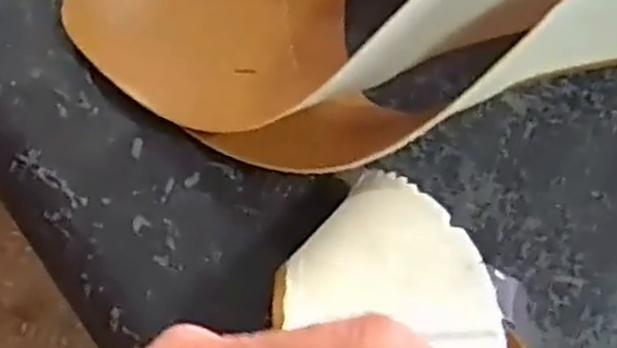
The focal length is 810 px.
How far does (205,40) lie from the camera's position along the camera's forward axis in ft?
1.093

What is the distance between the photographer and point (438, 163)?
32.5 centimetres

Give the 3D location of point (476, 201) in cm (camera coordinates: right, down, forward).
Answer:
(6.6, 1.0, 32.0)

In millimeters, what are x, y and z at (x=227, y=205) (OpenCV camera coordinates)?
(-32, 12, 317)

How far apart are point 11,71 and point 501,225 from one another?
0.679 ft

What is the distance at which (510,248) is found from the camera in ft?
1.031

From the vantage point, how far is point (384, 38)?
0.893 feet

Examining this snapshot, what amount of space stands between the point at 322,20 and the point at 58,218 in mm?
134

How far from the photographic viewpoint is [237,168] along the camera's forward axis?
323 mm

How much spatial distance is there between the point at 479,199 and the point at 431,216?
0.058m

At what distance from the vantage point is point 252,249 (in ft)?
1.022

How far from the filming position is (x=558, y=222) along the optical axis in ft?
1.044

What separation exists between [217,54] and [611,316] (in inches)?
7.18

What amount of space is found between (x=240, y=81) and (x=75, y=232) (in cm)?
8.8

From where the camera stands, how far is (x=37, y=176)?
0.315 m

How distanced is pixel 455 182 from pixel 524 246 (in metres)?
0.035

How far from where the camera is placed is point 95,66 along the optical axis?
324 mm

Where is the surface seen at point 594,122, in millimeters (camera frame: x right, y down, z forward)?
(115, -21, 330)
